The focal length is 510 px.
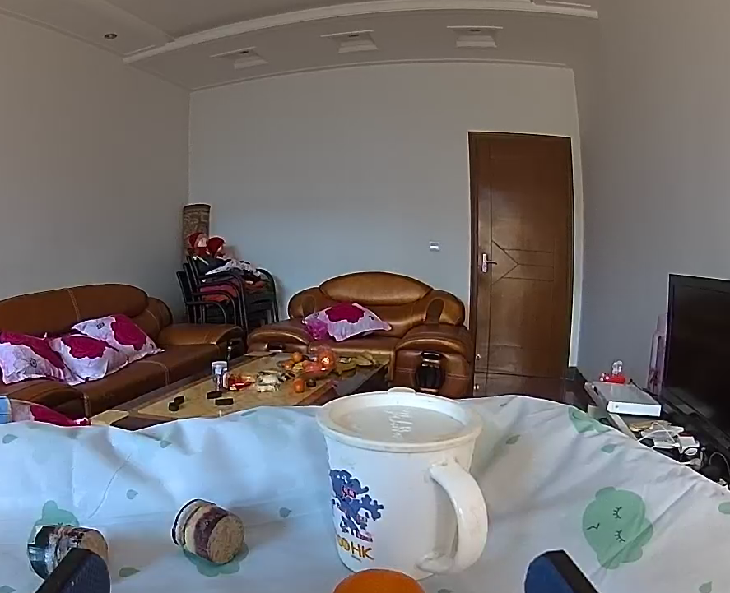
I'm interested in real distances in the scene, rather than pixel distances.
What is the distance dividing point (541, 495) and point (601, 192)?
371.1cm

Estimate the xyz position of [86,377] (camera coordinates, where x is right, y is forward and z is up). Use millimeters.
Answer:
(-1415, 2278, -364)

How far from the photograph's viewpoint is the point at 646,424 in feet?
5.010

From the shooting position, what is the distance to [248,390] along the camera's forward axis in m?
1.895

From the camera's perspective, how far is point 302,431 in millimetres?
382

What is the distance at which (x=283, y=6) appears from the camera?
332.4 centimetres

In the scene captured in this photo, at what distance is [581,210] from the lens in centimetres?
407.6

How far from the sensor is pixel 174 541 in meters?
0.283

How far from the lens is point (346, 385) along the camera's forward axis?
2.080 meters

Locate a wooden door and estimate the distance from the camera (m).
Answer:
(518, 261), 4.210 m

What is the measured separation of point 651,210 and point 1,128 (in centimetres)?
388.9

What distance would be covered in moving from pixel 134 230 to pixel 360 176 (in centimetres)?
195.8

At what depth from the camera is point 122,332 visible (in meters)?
2.829

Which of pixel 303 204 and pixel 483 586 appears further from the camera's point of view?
pixel 303 204

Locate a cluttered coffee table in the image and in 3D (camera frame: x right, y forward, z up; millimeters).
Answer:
(260, 383), at (-418, 1978, -345)

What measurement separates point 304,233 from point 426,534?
14.124 feet

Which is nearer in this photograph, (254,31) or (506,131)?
(254,31)

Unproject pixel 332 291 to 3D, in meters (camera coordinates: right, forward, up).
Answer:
(-0.260, 4.046, 0.040)

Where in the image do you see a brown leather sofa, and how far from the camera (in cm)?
(62, 343), 235.8 cm

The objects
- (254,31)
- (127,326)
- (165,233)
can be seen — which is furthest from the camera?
(165,233)

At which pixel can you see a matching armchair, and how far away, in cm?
(389, 311), 382.9 cm

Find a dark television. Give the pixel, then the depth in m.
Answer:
(721,359), 1.310 m
